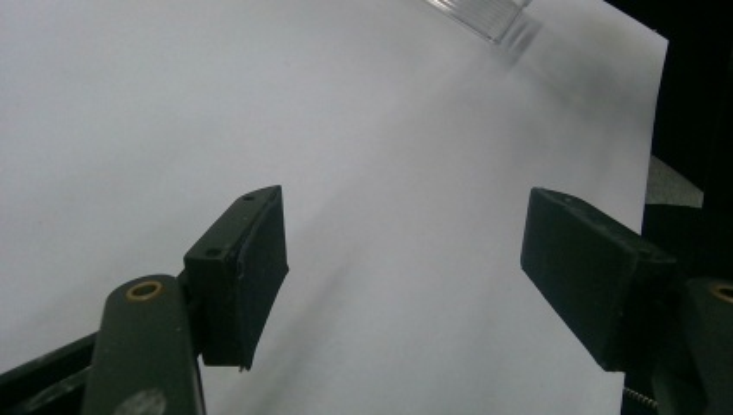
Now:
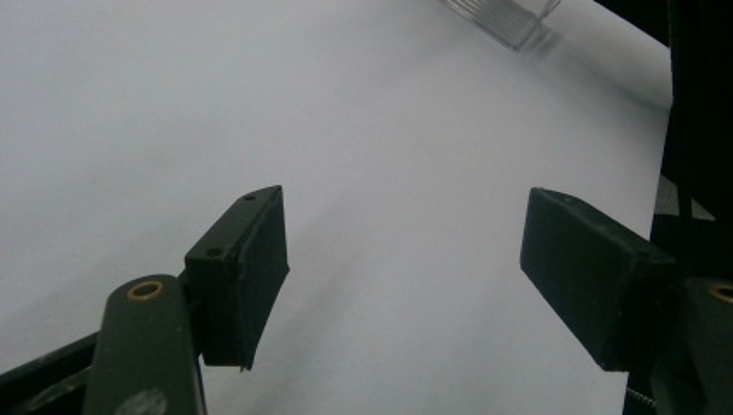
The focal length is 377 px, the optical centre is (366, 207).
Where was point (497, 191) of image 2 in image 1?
[481, 197]
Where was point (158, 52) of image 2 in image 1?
[110, 70]
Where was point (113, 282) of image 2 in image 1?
[63, 335]
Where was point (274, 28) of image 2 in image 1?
[238, 35]
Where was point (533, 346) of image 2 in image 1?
[523, 364]
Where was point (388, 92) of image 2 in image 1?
[362, 98]
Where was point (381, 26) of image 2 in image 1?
[353, 26]
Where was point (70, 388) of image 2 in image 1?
on the gripper
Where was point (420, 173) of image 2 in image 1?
[399, 184]
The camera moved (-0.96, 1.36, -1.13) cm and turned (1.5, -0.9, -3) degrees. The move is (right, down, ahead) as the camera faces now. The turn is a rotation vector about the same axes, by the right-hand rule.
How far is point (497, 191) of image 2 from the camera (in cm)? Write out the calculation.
In image 1: (481, 197)
Lens distortion: small
With the camera's turn undone = (481, 197) rotated by (-1.5, 0.9, 3) degrees = (488, 213)
Disparity in y = 213 − 191 = 22 px
Pixels from centre = 213 − 207 = 6 px
Depth = (focal length × move down − pixels from centre × move ahead) / disparity = (377 × 1.36 − 6 × (-1.13)) / 22 = (512.72 − (-6.78)) / 22 = 519.5 / 22 = 23.6 cm
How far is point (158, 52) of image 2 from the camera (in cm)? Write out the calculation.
In image 1: (110, 70)
Lens distortion: small
With the camera's turn undone = (110, 70) rotated by (-1.5, 0.9, 3) degrees = (128, 70)
Disparity in x = 128 − 158 = -30 px
Pixels from centre = 128 − 366 = -238 px
Depth = (focal length × move right − pixels from centre × move ahead) / disparity = (377 × (-0.96) − (-238) × (-1.13)) / (-30) = (-361.92 − 268.94) / (-30) = -630.86 / (-30) = 21.0 cm
